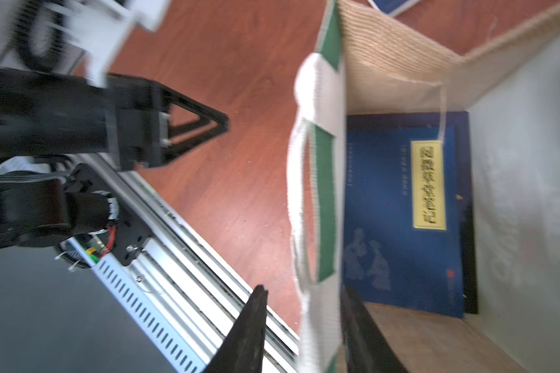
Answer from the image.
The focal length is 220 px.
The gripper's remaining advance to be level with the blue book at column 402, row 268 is 11.0 centimetres.
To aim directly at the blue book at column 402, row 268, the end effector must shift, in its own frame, down.
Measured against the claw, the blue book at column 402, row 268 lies right.
